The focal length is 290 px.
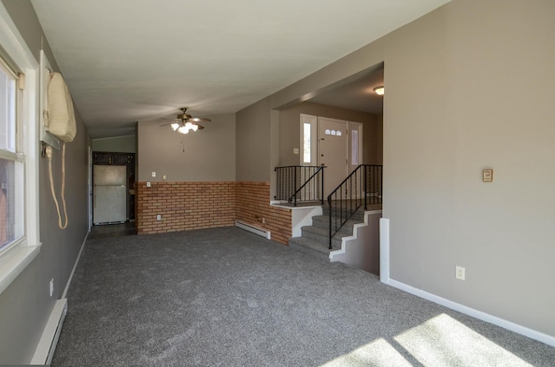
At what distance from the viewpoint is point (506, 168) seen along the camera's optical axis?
7.74 ft

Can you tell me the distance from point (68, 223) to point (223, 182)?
4163 millimetres

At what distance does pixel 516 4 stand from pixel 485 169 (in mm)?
1335

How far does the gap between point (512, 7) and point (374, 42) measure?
4.61ft

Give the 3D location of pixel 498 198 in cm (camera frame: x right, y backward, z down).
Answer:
(187, -241, 13)

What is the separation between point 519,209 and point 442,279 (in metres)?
0.95

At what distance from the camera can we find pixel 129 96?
182 inches

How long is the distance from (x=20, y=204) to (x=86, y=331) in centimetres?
113

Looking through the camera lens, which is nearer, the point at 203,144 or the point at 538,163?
the point at 538,163

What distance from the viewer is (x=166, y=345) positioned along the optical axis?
2.12m

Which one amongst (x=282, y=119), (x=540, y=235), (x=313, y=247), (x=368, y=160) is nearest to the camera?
(x=540, y=235)

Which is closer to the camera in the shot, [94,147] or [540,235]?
[540,235]

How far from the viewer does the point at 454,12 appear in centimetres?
271

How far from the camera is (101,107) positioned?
517cm

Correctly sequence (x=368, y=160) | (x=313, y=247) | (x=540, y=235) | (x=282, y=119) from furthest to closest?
1. (x=368, y=160)
2. (x=282, y=119)
3. (x=313, y=247)
4. (x=540, y=235)

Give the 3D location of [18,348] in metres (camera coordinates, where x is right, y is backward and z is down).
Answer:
(-1.40, -1.61, 0.90)

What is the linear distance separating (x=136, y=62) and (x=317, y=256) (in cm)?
354

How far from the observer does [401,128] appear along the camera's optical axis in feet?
10.5

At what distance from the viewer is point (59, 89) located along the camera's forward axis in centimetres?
231

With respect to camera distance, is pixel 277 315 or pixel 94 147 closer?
pixel 277 315

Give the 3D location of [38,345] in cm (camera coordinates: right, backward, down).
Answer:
(-158, -197, 107)

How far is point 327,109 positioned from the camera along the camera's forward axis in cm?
712

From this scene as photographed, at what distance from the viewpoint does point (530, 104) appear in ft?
7.33
